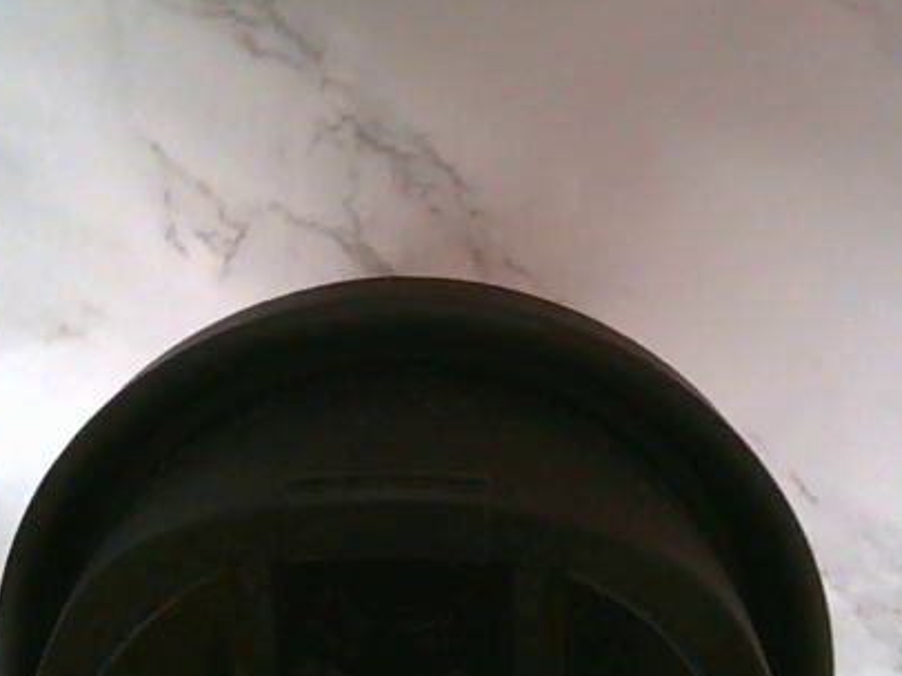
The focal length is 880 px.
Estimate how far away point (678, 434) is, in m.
0.084
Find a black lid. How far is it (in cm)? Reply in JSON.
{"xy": [427, 641], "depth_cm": 7.5}
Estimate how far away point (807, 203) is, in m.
0.180
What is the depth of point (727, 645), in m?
0.074
